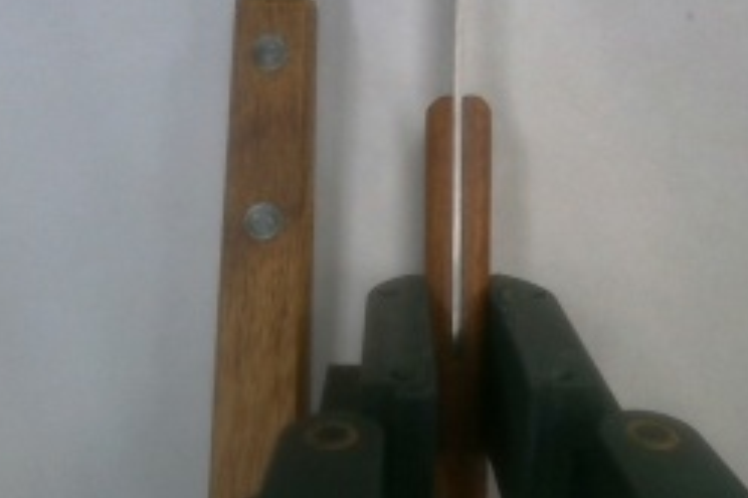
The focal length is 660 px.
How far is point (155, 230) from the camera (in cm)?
11.7
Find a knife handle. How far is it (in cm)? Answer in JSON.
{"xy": [266, 224], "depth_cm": 10.4}
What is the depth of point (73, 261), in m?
0.12
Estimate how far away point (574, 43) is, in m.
0.12
